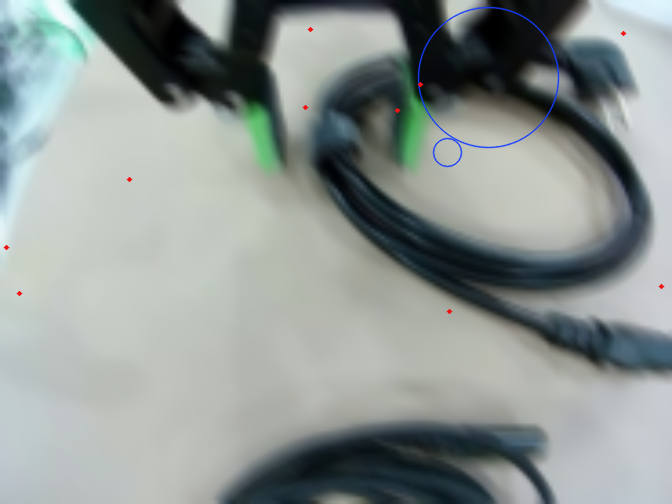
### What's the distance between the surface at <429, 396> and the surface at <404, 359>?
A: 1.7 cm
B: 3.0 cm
A

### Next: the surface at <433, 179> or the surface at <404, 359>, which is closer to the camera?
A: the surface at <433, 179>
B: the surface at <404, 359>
B

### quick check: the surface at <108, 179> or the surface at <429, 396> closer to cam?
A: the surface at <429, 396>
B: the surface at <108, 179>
A

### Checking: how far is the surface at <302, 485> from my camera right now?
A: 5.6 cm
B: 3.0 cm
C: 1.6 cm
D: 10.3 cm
D

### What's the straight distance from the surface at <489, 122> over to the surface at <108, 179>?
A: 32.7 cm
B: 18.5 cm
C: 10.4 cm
B

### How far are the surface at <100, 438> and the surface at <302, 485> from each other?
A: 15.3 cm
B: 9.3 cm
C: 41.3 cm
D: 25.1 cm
B

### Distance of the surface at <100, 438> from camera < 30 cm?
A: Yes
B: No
A

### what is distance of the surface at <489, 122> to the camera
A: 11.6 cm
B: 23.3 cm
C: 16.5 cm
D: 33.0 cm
C

